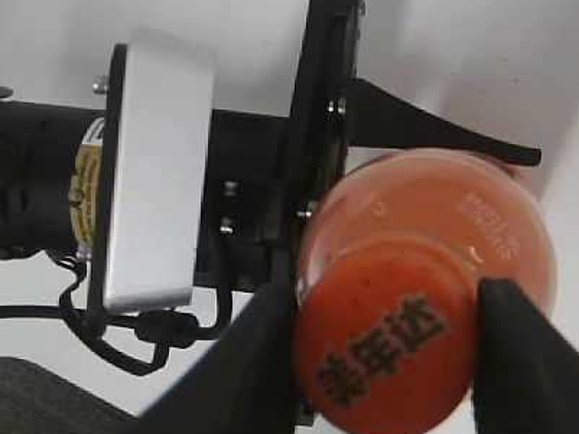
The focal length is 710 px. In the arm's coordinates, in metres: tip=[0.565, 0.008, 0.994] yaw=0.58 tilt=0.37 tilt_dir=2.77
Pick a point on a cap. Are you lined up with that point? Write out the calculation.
Cap: pixel (386, 358)
Spot straight below the gripper: (389, 334)
Gap right in the image ≈ 0.001 m
Gap up in the image ≈ 0.000 m
Image right, in the arm's axes = (cos(yaw), sin(yaw)) = (cos(0.58), sin(0.58)) = (0.836, 0.548)
Image up, in the arm's axes = (-sin(yaw), cos(yaw)) = (-0.548, 0.836)
Move = gap right × image right + gap up × image up = 0.001 × (0.836, 0.548) + 0.000 × (-0.548, 0.836) = (0.001, 0.001) m
New position = tip + move = (0.565, 0.008) + (0.001, 0.001) = (0.566, 0.009) m
Length of the move = √(0.001² + 0.001²) = 0.001 m
Lined up (within 0.02 m)? 0.001 < 0.02, so yes
